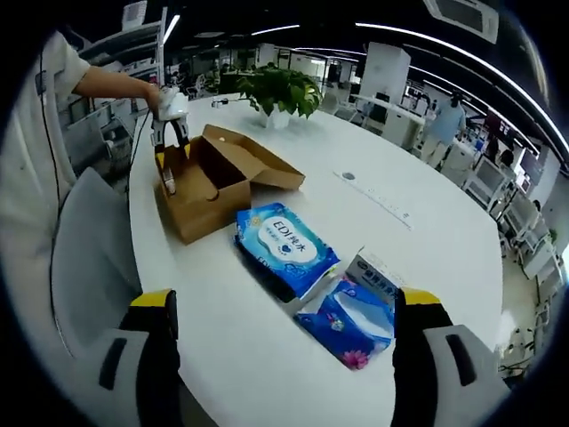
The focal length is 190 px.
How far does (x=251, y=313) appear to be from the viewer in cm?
24.8

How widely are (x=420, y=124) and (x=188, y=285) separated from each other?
3.54m

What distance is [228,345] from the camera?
0.21 meters

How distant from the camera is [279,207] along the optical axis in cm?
36.7

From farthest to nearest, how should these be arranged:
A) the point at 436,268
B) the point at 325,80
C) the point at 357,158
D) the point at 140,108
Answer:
the point at 325,80
the point at 140,108
the point at 357,158
the point at 436,268

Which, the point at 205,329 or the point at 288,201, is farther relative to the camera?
the point at 288,201

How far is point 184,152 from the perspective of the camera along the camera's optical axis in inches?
17.48

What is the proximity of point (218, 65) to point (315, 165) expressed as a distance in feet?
20.72

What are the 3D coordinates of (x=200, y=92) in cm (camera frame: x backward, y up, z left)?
(-446.4, 360.0, 259.3)

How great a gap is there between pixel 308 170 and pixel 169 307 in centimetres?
51.8

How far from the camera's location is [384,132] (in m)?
2.67

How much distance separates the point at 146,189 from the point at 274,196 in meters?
0.37

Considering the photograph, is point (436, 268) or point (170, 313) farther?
point (436, 268)

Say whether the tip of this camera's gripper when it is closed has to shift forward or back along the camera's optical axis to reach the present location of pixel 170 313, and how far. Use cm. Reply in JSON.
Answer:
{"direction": "back", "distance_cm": 5.0}

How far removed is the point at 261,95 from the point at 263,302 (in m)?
0.72

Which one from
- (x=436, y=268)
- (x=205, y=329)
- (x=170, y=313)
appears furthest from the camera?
(x=436, y=268)

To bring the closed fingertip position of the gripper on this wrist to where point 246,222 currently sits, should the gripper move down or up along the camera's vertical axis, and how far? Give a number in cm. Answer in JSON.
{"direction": "up", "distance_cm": 3.3}

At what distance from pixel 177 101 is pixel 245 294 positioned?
41.0cm

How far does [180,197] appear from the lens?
0.41 meters

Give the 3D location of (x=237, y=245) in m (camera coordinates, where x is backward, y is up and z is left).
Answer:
(-0.335, -0.065, 0.088)

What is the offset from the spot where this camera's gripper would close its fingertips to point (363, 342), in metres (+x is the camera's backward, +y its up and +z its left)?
(-0.050, -0.112, -0.086)

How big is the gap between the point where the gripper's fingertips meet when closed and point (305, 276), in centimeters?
13.3

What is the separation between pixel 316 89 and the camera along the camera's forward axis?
2.230ft

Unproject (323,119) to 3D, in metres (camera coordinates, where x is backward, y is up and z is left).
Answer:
(-1.007, 0.537, -0.223)

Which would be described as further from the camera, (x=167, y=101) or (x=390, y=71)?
(x=390, y=71)

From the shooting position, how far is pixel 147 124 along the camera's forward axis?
917 mm

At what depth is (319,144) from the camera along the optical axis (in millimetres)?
707
